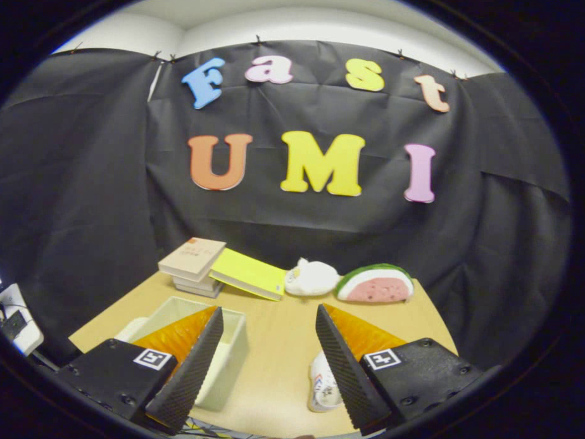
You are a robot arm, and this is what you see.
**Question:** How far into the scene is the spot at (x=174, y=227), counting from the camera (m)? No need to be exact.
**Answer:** 0.96 m or so.

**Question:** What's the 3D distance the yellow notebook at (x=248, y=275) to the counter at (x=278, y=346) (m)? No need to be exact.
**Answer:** Around 0.29 m, point to point.

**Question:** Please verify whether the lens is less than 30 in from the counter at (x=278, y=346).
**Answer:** Yep

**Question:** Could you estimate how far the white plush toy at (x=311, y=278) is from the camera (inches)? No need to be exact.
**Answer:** Estimated at 26 in.

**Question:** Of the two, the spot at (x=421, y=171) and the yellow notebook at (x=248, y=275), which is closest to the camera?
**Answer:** The yellow notebook at (x=248, y=275) is closer to the camera.

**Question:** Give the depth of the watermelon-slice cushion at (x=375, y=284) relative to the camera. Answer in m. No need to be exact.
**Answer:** It's 0.61 m away.

